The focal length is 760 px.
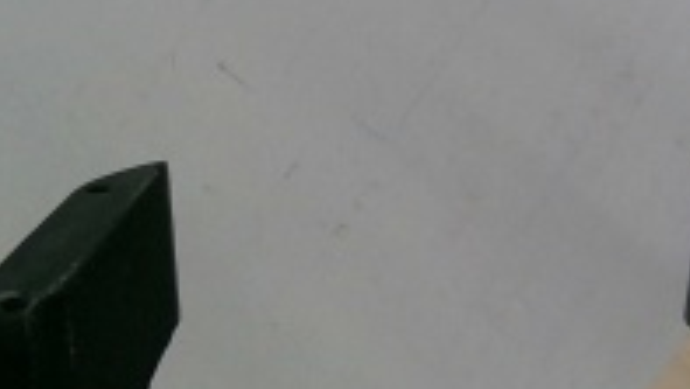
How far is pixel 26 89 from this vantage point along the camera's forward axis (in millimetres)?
281

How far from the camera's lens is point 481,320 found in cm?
26.3

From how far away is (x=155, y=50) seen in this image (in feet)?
0.908

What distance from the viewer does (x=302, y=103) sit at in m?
0.271

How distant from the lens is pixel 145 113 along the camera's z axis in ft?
0.907

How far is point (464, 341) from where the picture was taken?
0.865 feet

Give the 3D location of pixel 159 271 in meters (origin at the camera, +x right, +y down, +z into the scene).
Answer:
(-0.023, 0.010, 0.097)

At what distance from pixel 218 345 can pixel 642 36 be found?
18.4 cm

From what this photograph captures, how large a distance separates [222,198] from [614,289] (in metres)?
0.140

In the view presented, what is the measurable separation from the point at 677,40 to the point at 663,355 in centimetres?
10.9

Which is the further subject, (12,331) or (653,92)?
(653,92)

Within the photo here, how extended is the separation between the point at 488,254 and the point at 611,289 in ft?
0.142

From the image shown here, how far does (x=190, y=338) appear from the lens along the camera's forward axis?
272 millimetres

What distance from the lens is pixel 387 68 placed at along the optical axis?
0.883 ft

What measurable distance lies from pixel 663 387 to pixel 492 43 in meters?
0.135

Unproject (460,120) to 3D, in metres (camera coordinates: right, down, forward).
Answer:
(0.041, -0.026, 0.266)

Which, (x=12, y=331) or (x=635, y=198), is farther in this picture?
(x=635, y=198)

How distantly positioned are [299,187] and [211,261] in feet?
0.133

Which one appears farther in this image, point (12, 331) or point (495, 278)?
point (495, 278)

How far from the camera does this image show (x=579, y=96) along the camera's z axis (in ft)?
0.862

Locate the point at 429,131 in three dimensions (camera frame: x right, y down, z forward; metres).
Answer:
(0.030, -0.022, 0.267)
